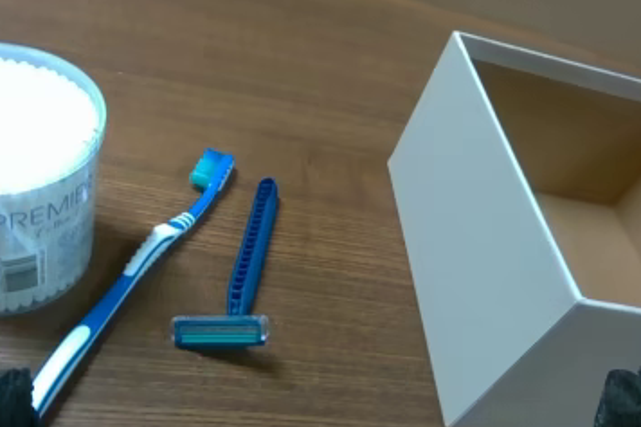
Sweeping across the picture rightward, which of the blue disposable razor at (247,263) or the blue-and-white toothbrush at (128,278) gets touched last?
1) the blue-and-white toothbrush
2) the blue disposable razor
2) the blue disposable razor

If a hook dragged the blue-and-white toothbrush at (128,278) horizontally until it lined up with the picture's centre, would it move left or right?
1) left
2) right
2) right

